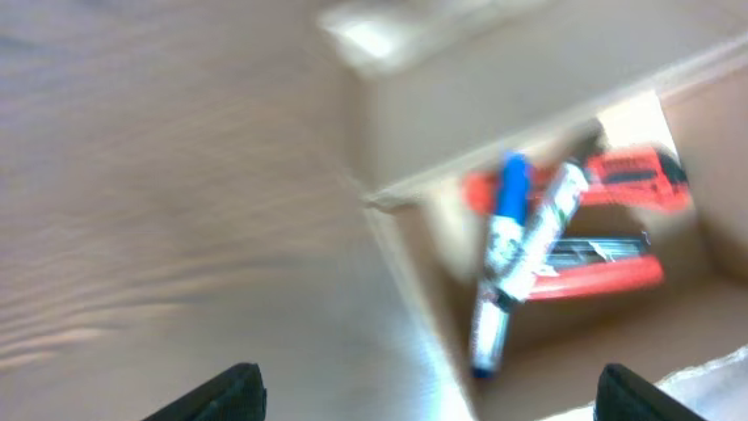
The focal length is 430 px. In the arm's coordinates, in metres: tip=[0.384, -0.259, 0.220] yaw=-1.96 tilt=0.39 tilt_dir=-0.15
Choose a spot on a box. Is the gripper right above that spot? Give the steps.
Box: pixel (744, 255)
Spot straight below the gripper: (450, 257)
Gap right in the picture ≈ 0.183 m
Gap up in the picture ≈ 0.010 m
Picture right, in the arm's axes = (cos(yaw), sin(yaw)) = (cos(-1.96), sin(-1.96)) = (-0.379, -0.925)
Picture up, in the arm's axes = (-sin(yaw), cos(yaw)) = (0.925, -0.379)
Move = gap right * picture right + gap up * picture up = 0.183 * (-0.379, -0.925) + 0.010 * (0.925, -0.379) = (-0.060, -0.173) m
Goal = tip + move = (0.384, -0.259) + (-0.060, -0.173) = (0.324, -0.432) m
Length of the move = sqrt((-0.060)^2 + (-0.173)^2) = 0.183 m
Lined up (within 0.02 m)? 0.183 >= 0.02, so no
